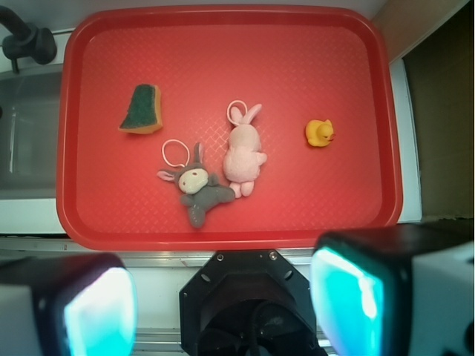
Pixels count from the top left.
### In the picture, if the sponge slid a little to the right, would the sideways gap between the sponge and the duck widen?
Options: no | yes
no

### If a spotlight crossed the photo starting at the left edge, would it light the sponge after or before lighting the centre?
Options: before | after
before

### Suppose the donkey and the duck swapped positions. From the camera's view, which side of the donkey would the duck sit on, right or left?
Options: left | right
left

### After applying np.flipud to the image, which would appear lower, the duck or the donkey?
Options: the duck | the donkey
the duck

